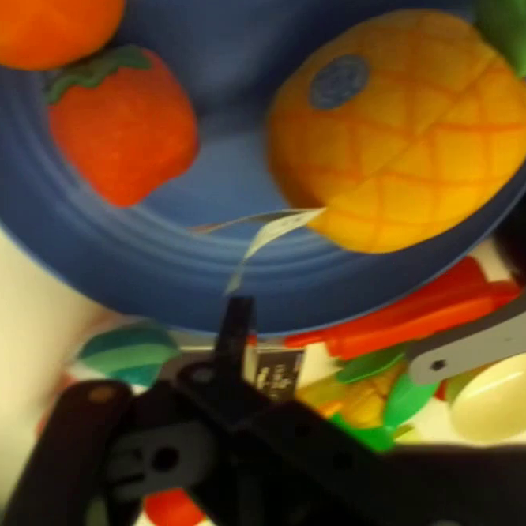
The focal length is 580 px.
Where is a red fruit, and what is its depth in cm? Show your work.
Pixel: (125, 128)
Edge pixels: (83, 63), (163, 184)
Size in the image = sqrt((163 - 83)^2 + (184 - 63)^2) = 145 px
True size: about 5.0 cm
Depth = focal length * true size / size in the image = 580 * 5.0 / 145 = 20.0 cm
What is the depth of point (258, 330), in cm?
27.7
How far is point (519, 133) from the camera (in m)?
0.194
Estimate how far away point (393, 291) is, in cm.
27.8
